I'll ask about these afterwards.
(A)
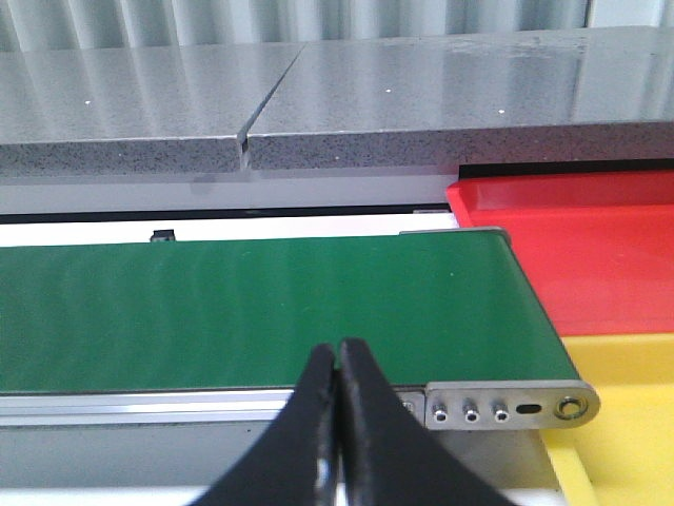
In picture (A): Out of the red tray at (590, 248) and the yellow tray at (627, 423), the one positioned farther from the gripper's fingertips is the red tray.
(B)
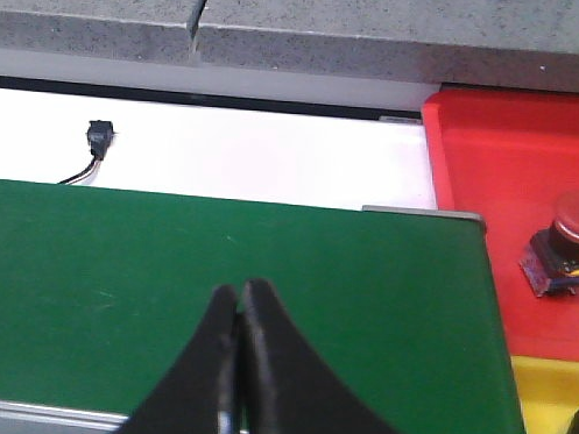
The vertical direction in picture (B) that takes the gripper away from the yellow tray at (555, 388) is up.
